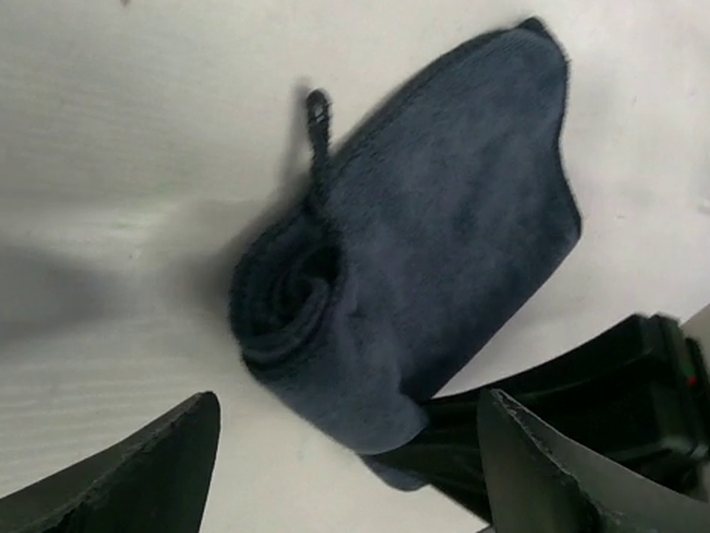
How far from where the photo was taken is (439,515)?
0.39 m

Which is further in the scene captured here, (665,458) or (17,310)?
(665,458)

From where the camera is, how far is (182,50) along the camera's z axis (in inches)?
5.70

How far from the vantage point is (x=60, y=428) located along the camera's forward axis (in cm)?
16.8

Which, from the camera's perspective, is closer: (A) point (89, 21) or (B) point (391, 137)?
(A) point (89, 21)

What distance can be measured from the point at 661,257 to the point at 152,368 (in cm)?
40.3

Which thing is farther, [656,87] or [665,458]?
[656,87]

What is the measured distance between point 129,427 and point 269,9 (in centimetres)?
13.0

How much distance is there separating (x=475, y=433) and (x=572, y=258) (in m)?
0.16

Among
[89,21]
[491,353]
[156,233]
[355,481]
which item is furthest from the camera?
[491,353]

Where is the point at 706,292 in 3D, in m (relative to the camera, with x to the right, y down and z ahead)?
(0.366, 0.026, 0.589)

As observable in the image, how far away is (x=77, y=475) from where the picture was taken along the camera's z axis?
0.299 ft

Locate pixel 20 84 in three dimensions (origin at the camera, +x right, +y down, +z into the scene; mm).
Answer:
(-70, -38, 126)

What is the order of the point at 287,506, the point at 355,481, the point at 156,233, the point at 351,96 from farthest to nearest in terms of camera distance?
the point at 355,481 → the point at 287,506 → the point at 351,96 → the point at 156,233

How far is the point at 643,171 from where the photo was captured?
0.35m

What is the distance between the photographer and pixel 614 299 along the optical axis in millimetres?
419

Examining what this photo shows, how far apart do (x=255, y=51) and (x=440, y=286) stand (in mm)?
132

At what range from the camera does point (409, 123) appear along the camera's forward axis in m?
0.20

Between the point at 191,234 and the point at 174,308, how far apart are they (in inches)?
0.93

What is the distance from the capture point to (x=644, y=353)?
203 mm

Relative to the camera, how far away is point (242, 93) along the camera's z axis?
16.0 cm

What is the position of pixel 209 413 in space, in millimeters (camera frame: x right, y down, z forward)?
(-35, 35, 139)

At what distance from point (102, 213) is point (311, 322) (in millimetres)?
65
